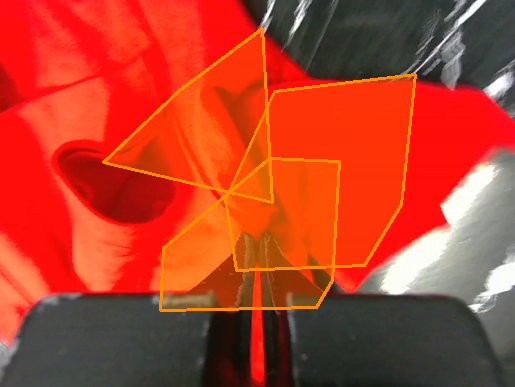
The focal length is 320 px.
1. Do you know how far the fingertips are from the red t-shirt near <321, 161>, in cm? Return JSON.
{"value_cm": 4.6}
